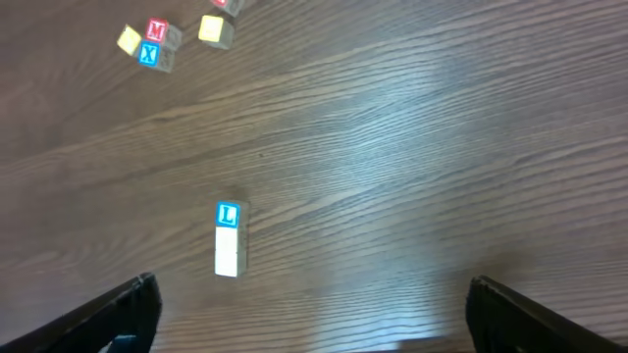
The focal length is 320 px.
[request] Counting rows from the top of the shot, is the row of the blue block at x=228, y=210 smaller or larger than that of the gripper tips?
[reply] Smaller
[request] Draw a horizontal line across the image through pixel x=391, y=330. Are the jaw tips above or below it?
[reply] Above
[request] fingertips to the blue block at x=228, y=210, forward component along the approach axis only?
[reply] 267 millimetres
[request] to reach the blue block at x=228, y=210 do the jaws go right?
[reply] No
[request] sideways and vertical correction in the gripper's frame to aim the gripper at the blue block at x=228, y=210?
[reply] 104 millimetres left / 131 millimetres down
